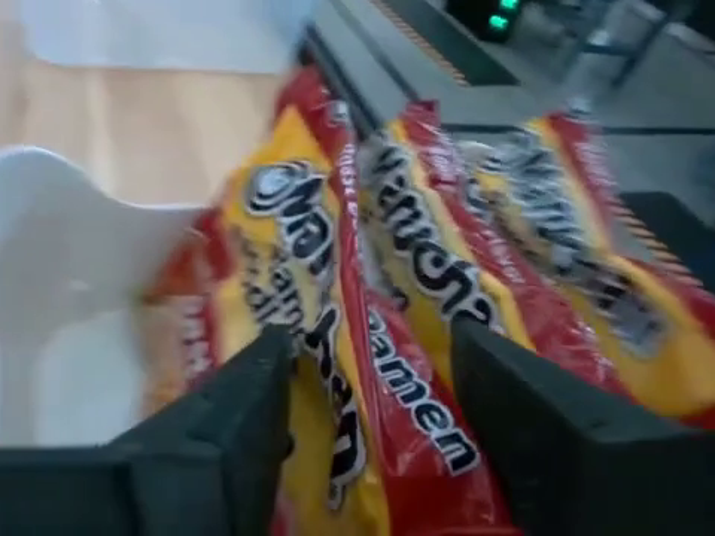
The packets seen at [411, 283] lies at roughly 12.0 cm from the camera.
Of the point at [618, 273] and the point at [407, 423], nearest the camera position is the point at [407, 423].
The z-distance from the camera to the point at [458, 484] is 8.6 cm.
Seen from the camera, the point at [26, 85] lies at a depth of 25.8 cm.
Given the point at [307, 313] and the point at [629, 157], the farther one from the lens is the point at [629, 157].
